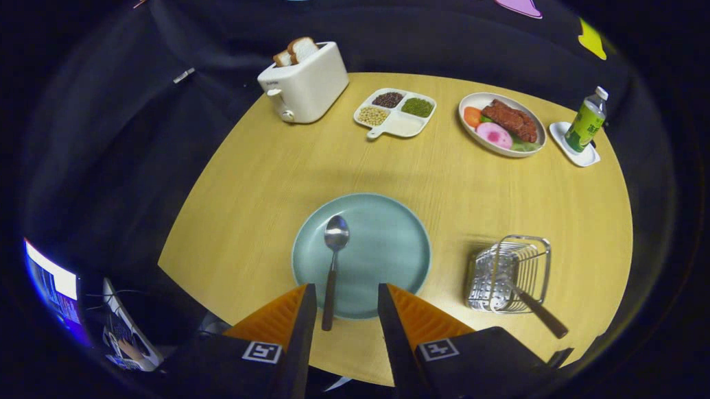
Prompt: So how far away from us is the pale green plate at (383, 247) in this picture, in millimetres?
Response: 318 millimetres

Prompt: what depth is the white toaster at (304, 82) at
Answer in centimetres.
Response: 40.7 centimetres

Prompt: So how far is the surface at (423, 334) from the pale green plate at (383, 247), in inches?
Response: 9.4 inches

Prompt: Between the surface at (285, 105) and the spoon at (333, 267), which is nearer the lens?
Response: the spoon at (333, 267)

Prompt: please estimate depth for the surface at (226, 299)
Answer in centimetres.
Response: 31.6 centimetres

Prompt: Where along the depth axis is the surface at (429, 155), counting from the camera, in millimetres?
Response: 395 millimetres

